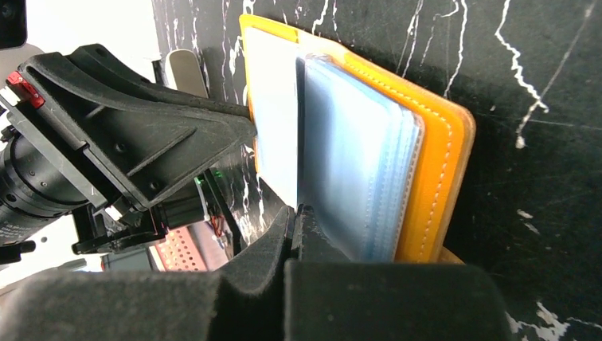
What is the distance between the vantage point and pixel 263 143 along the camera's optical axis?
20.4cm

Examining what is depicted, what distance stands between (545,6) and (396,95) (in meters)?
0.04

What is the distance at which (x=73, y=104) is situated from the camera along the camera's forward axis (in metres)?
0.20

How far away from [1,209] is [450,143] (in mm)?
275

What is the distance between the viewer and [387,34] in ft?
0.35

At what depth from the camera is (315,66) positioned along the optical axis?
0.404 feet

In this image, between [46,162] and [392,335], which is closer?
[392,335]

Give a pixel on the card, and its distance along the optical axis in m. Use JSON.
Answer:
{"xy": [272, 112], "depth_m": 0.176}

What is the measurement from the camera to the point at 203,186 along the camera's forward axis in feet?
1.44

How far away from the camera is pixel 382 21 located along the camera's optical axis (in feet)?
0.35

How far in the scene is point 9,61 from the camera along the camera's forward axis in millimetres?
212

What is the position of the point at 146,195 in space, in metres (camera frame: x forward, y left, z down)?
(0.212, 0.094, 0.015)

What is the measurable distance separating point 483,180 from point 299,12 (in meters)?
0.11

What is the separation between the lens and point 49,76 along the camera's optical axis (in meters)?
0.18

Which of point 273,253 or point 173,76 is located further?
point 173,76

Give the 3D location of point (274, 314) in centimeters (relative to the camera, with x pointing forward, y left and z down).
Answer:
(5.2, 0.4, 2.2)

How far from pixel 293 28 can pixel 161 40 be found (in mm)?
443

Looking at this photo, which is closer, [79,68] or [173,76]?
[79,68]

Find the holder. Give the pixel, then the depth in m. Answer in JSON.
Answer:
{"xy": [442, 177], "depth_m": 0.082}
